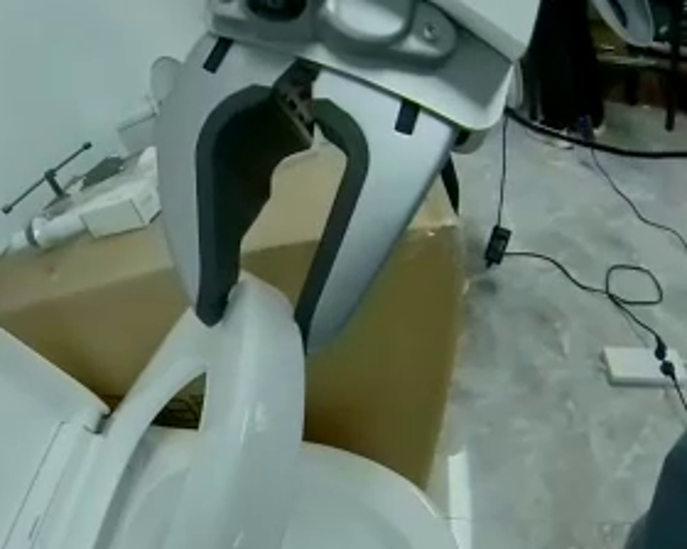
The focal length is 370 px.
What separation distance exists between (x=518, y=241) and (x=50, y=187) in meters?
1.50

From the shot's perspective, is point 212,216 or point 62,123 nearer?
point 212,216

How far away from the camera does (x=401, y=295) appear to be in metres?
0.35

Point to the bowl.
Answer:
(386, 540)

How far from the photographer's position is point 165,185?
0.14 m

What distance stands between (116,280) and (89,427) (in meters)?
0.24

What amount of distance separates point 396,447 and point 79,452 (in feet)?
1.50

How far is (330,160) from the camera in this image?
495 mm

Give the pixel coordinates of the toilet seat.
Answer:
(249,427)

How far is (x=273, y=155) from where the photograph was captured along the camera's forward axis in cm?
18.0

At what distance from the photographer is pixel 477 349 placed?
3.558ft

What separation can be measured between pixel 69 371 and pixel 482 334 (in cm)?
106.0

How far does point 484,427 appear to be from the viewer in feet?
2.91

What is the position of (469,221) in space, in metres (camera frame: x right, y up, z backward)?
(0.493, 0.214, -1.586)

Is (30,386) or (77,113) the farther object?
(77,113)

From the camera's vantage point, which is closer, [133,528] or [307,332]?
[307,332]

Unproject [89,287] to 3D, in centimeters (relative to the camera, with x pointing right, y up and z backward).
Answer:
(-28.9, 0.1, -37.3)

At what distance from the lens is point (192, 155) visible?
13.7 cm

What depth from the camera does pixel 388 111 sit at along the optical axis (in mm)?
127
